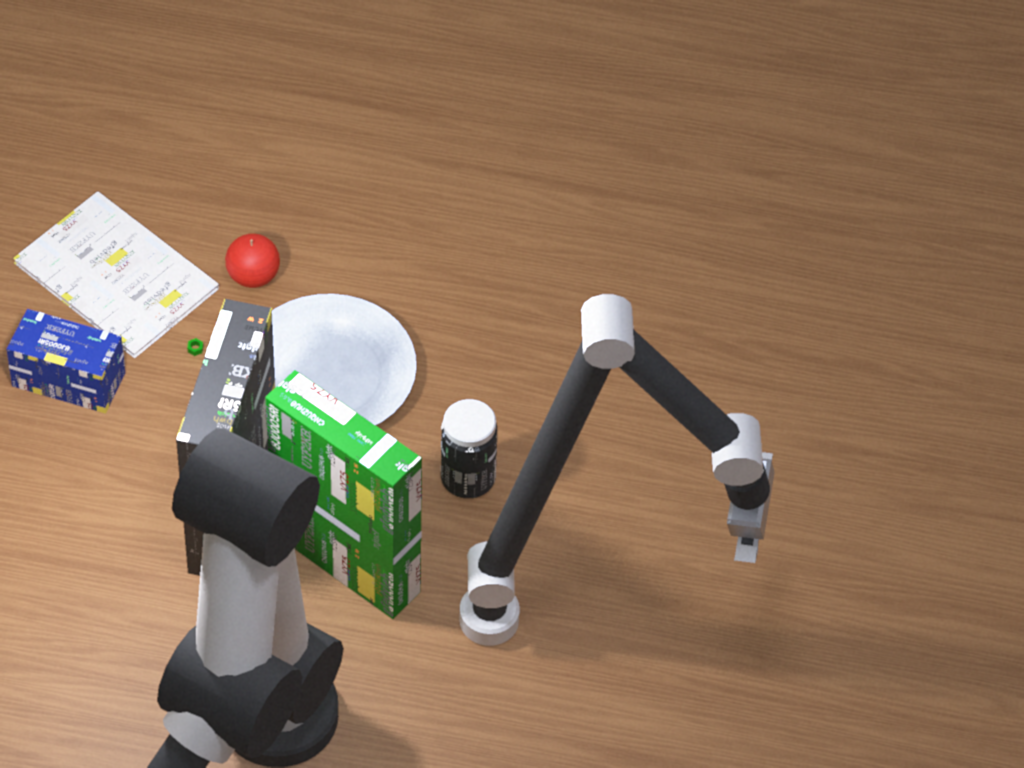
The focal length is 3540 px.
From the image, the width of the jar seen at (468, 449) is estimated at 0.07 m.
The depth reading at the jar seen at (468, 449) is 4.32 m.
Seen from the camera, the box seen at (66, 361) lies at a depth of 4.42 m.
